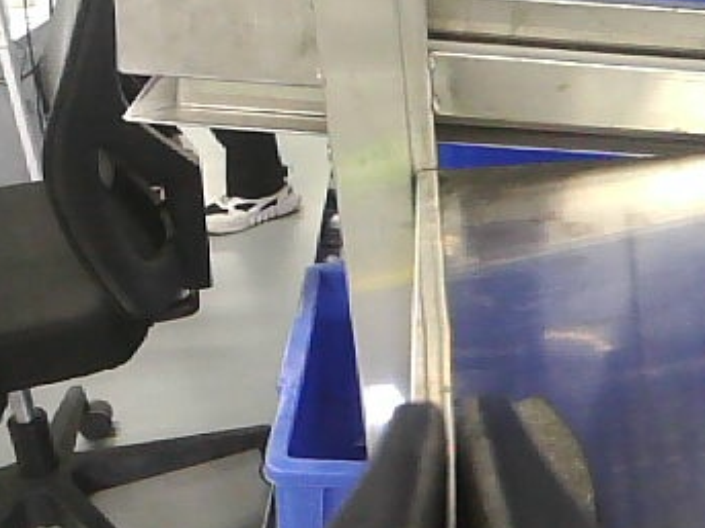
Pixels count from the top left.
the black office chair at (1, 259) camera distance:
122.3 cm.
farther from lens, pixel (679, 401) or pixel (198, 35):
Pixel (198, 35).
dist the black office chair at (1, 259) to pixel (175, 389):
71.6 cm.
pixel (175, 389) distance from lens:
189.6 cm.
